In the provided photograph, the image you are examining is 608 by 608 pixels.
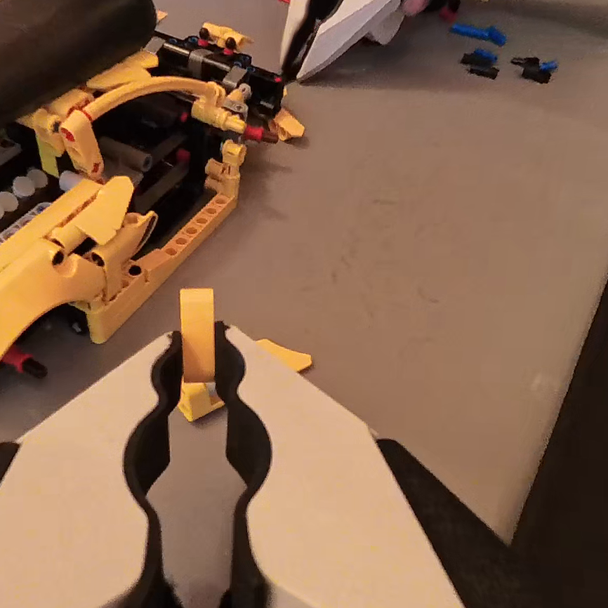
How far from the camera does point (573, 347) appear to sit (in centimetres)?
24.9

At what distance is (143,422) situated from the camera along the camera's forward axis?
93 mm

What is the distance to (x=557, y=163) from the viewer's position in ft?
1.11

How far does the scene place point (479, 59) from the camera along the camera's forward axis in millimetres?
396

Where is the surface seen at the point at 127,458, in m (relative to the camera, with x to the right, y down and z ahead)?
(-0.029, 0.025, 0.085)

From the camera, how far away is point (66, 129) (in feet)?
0.59

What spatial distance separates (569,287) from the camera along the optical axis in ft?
0.89

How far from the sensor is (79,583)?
62 mm

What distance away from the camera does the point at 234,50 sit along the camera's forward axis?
316 millimetres

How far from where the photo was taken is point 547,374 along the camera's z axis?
0.774ft

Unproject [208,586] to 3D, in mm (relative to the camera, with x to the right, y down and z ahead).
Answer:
(-29, 84, 154)
